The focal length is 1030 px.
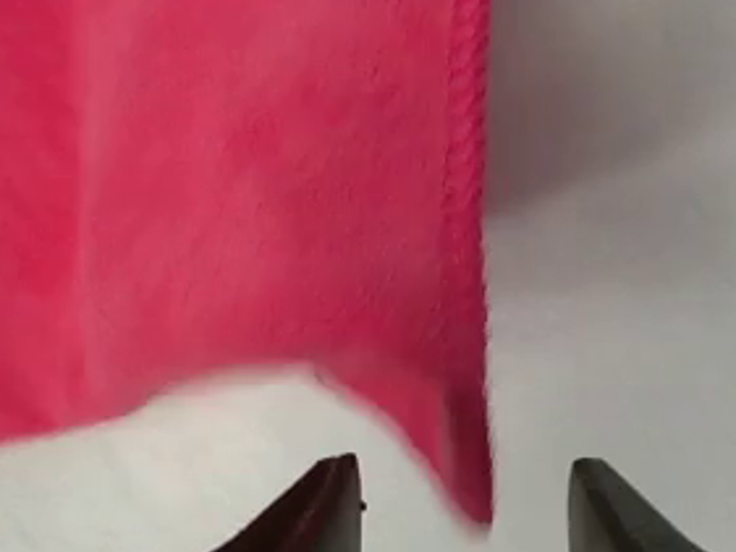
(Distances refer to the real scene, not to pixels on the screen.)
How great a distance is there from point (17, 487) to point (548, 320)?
0.535ft

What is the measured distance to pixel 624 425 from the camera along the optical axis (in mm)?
244

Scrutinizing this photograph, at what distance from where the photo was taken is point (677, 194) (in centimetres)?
22.3

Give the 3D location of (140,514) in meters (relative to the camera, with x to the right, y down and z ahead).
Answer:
(-0.064, 0.067, 0.292)

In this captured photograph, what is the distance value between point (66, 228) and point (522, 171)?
0.377 feet

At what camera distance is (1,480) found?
302mm

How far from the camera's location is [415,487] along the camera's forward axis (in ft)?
0.870

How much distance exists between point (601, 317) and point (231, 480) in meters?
0.110

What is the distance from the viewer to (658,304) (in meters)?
0.232

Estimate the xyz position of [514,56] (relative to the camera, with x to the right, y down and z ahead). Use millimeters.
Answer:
(32, -47, 224)

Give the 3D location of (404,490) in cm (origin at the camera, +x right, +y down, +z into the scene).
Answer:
(1.0, 5.6, 26.6)

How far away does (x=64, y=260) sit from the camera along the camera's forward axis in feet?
0.885

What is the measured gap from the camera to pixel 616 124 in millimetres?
222

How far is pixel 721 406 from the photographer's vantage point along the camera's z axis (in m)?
0.235

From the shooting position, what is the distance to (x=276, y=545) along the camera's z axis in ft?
0.347

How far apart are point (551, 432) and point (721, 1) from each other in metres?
0.107
